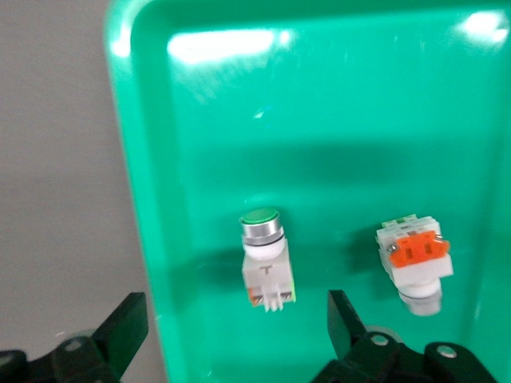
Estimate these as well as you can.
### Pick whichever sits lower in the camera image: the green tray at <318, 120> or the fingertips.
the fingertips

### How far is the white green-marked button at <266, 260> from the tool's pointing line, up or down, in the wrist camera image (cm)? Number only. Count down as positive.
-1.7

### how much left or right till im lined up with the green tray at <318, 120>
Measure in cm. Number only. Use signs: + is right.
+5.0

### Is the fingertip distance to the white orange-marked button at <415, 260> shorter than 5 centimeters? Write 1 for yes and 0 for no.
0

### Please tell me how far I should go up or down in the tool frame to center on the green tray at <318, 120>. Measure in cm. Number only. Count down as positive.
-10.7

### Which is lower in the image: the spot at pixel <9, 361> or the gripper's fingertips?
the spot at pixel <9, 361>

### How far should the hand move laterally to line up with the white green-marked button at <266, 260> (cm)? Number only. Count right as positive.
+1.6

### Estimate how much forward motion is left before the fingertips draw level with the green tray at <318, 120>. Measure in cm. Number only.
4.5

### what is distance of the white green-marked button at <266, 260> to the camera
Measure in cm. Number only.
19.8

